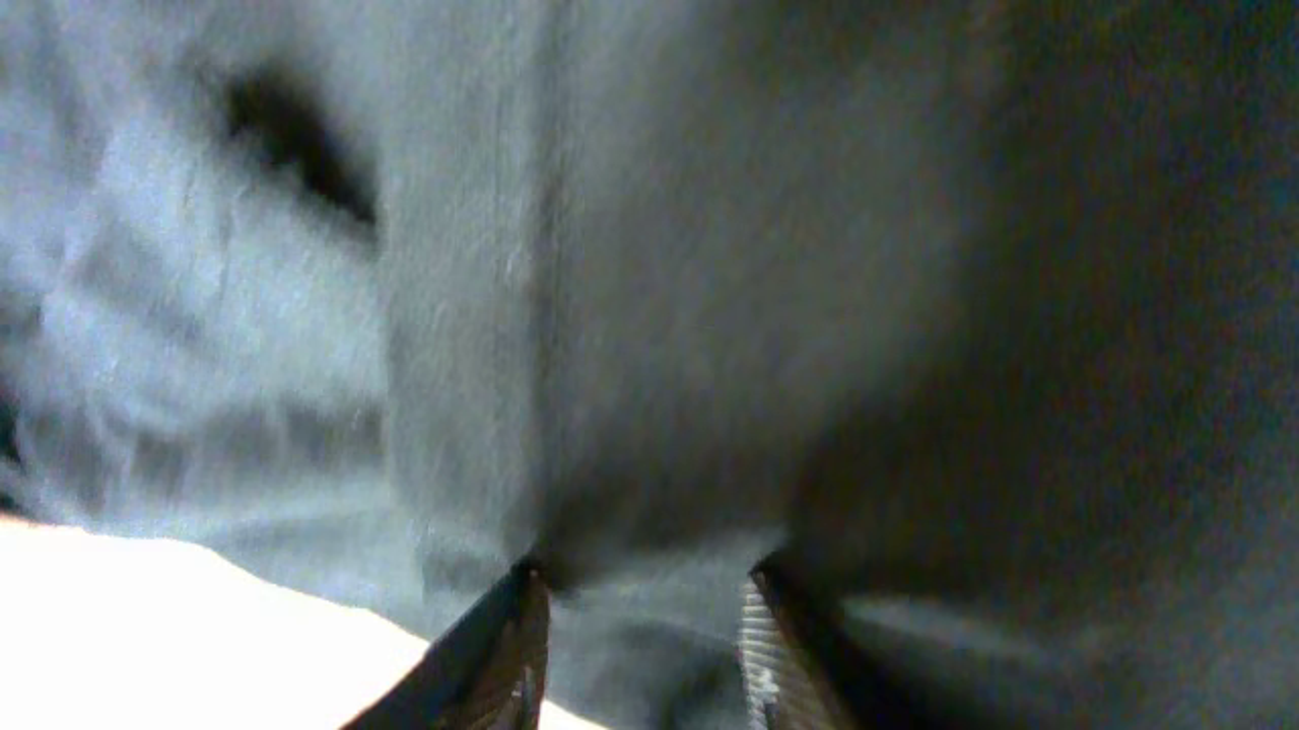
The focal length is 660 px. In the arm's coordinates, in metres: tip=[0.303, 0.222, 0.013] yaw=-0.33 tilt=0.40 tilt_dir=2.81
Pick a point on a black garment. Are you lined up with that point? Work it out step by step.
Black garment: at (715, 282)
Spot straight below the gripper: (664, 565)
Gap right in the image: about 0.004 m
Gap up in the image: about 0.044 m
Image right, in the arm's axes = (cos(yaw), sin(yaw)) = (cos(-0.33), sin(-0.33)) = (0.946, -0.324)
Image up, in the arm's axes = (-sin(yaw), cos(yaw)) = (0.324, 0.946)
Move = gap right * image right + gap up * image up = 0.004 * (0.946, -0.324) + 0.044 * (0.324, 0.946) = (0.018, 0.040) m
Goal = tip + move = (0.303, 0.222) + (0.018, 0.040) = (0.321, 0.262) m
Distance to move = sqrt(0.018^2 + 0.040^2) = 0.044 m
Lined up (within 0.02 m)? 0.044 >= 0.02, so no
